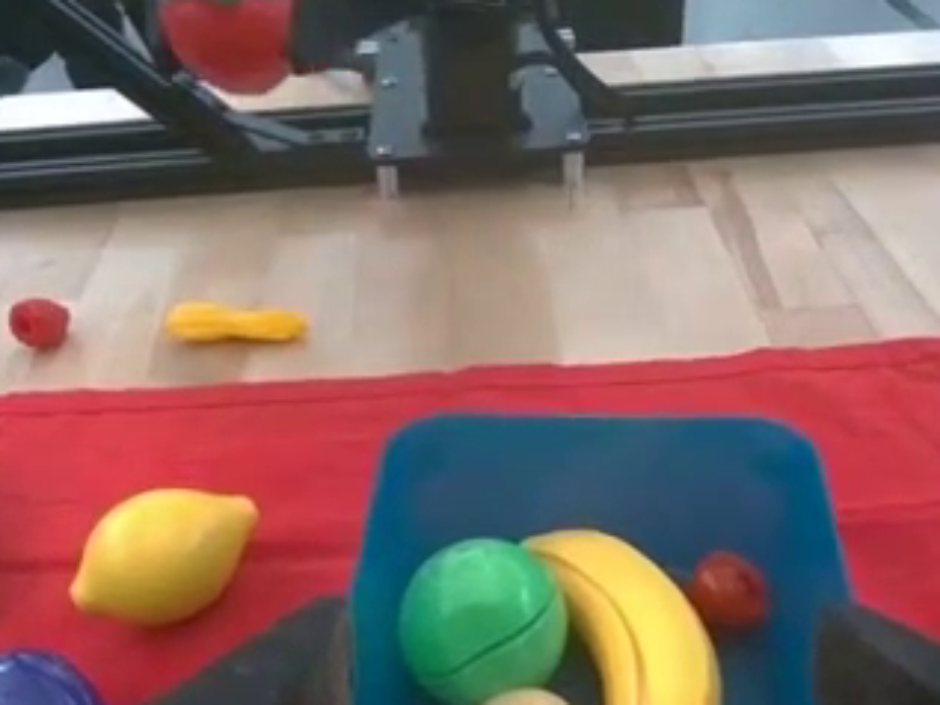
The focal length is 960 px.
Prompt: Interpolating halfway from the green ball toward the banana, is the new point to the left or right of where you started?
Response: right

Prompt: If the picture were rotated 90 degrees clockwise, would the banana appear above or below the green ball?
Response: below

